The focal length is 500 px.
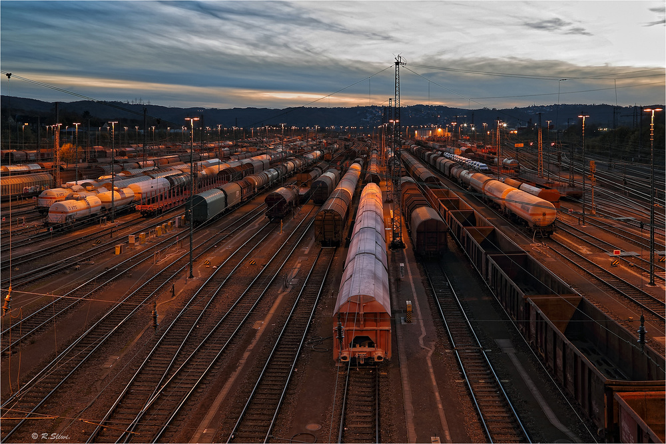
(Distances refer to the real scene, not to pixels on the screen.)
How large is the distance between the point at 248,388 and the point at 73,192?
35566 mm

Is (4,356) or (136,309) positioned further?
(136,309)

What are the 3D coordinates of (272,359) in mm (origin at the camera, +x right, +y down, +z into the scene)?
(-2144, 4904, 17844)

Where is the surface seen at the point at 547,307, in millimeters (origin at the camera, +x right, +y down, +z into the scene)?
(7807, 3099, 18234)

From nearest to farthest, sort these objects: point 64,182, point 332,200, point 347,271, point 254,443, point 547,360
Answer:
1. point 254,443
2. point 547,360
3. point 347,271
4. point 332,200
5. point 64,182

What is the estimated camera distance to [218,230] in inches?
1651

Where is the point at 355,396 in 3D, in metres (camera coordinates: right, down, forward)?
(0.68, 5.35, 15.38)

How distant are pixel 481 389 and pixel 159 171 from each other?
49.9 metres

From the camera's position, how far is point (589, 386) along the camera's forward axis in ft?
41.7

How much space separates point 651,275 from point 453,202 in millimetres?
17628

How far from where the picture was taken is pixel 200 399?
15.2 m

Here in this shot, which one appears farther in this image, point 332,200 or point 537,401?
point 332,200

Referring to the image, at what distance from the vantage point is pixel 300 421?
46.0ft

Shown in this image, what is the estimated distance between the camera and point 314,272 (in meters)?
29.3

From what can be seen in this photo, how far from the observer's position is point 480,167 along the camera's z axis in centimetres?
7531

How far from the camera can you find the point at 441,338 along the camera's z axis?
1975 cm

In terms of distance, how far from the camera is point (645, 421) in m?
11.4

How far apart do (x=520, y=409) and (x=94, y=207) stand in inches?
1559

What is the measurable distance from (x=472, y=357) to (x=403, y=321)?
412 cm

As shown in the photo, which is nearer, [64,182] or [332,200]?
[332,200]

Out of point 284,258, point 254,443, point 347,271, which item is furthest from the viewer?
point 284,258

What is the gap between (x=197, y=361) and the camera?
1775 centimetres

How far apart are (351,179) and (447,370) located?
3730 cm
